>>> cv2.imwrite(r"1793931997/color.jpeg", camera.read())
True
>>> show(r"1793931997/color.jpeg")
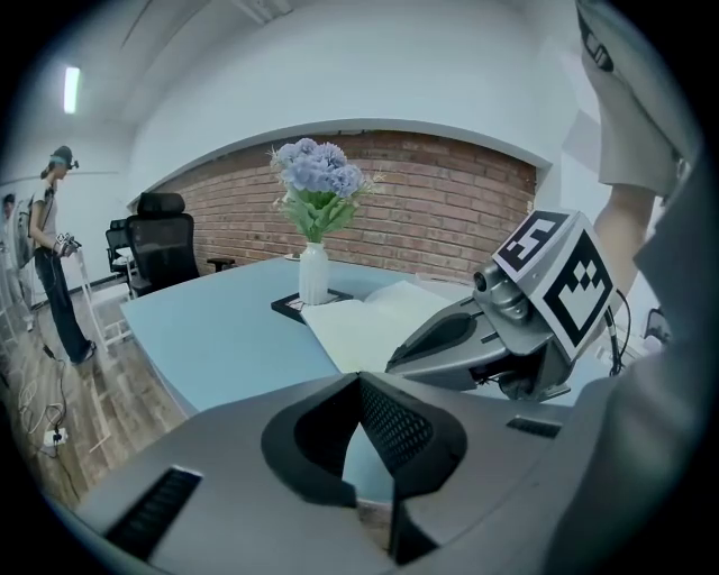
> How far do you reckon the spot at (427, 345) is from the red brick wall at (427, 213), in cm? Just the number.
72.3
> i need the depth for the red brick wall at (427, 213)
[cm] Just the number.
70.6
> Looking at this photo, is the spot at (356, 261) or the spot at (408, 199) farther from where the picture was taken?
spot at (356, 261)
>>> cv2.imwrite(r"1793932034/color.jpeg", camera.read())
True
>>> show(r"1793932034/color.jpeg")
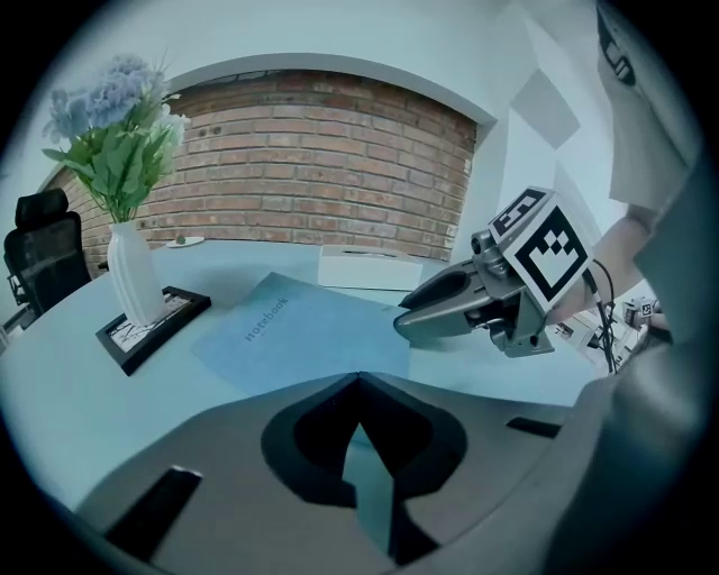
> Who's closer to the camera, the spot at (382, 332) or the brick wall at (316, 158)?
spot at (382, 332)
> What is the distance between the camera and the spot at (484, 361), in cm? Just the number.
18.0
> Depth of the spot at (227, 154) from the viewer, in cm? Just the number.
42.3
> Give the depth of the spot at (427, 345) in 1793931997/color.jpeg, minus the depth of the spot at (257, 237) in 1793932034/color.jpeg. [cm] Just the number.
-42.3
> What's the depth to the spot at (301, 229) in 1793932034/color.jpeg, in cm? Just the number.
59.8
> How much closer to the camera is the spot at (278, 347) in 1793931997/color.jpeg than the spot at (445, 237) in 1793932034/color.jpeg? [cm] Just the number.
48.7
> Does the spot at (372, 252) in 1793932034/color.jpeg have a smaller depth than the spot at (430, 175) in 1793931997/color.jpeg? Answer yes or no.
Yes
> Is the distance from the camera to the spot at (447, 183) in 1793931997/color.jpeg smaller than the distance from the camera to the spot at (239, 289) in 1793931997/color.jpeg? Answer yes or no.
No
